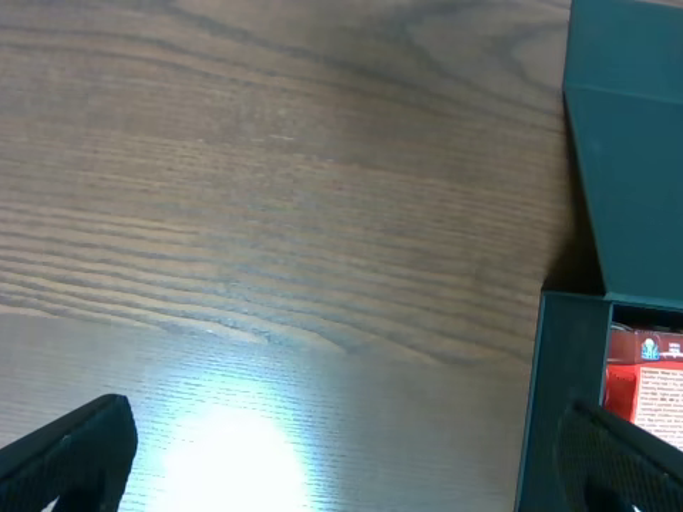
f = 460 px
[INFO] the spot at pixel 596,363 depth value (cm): 28.7
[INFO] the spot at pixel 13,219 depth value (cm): 33.9
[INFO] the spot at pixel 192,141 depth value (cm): 34.8
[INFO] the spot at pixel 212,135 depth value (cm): 34.9
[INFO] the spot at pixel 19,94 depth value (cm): 34.0
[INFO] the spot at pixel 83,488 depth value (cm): 8.1
